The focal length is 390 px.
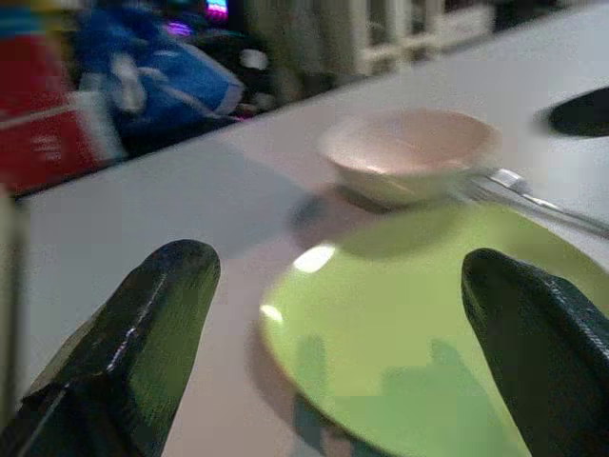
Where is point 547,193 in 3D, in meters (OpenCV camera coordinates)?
(0.217, -0.030, 0.353)

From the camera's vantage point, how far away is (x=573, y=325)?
0.065m

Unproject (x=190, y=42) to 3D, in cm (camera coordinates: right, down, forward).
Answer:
(-29.1, -45.7, 95.9)

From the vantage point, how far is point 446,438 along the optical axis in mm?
184

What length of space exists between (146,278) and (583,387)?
7.8cm

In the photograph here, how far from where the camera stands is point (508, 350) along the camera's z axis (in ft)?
0.267

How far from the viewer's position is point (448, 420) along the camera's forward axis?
7.56 inches

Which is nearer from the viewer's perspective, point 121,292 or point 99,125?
point 121,292

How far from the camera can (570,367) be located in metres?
0.064

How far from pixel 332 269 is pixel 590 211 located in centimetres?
22.0

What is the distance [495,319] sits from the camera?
0.087 metres

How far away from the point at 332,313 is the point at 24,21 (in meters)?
0.668

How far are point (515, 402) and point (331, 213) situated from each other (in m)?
0.313

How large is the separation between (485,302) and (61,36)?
898 millimetres

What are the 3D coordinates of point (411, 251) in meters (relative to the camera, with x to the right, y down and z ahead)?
(0.082, 0.020, 0.309)

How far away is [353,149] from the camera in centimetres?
40.9

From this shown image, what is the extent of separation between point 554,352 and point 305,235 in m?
0.298

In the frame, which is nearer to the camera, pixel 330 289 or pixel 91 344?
pixel 91 344

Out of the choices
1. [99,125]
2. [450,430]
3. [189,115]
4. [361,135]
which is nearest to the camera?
[450,430]

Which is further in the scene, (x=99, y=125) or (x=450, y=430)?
(x=99, y=125)

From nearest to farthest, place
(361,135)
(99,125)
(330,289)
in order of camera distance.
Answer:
(330,289), (361,135), (99,125)

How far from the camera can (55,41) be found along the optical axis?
703 millimetres

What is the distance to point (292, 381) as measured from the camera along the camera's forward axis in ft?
0.722
